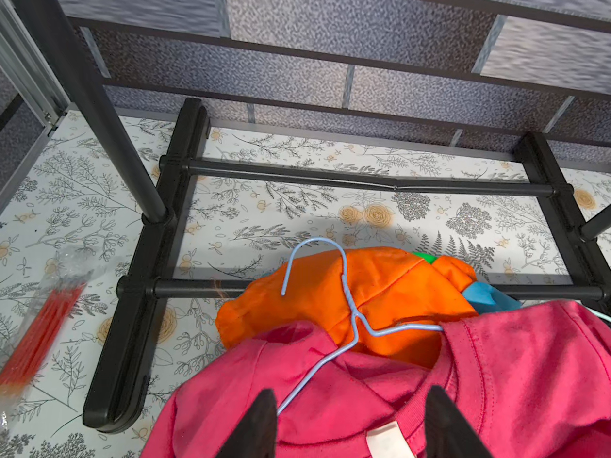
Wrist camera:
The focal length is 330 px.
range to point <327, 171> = 49.0 centimeters
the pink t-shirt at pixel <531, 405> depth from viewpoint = 22.3 centimeters
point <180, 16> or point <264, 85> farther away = point <264, 85>
